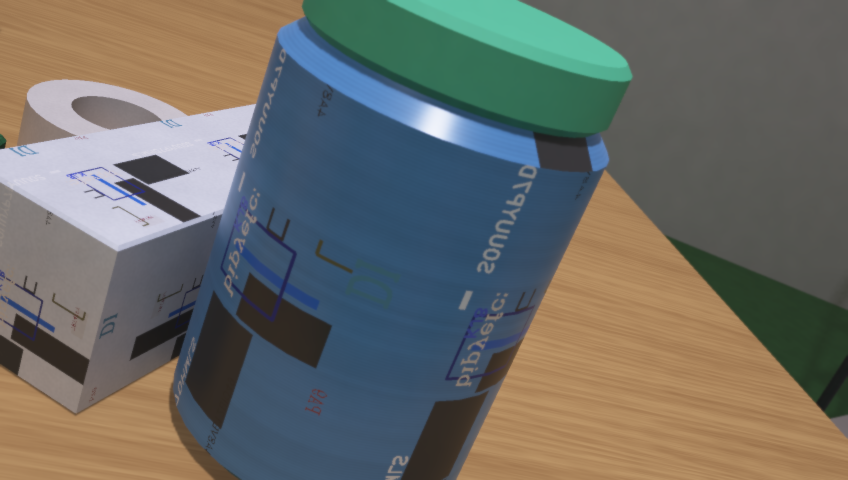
Question: Camera distance of the jar at pixel (391, 234)?
Answer: 0.165 m

Question: Camera distance of the surface at (88, 307)?
Answer: 0.189 m

Question: Camera distance of the surface at (296, 387)?
Answer: 0.180 m

Question: Camera distance of the surface at (595, 46)?
Answer: 0.190 m

Question: Camera distance of the surface at (475, 391)?
Answer: 0.192 m

Question: Camera distance of the surface at (416, 199)?
Answer: 0.162 m

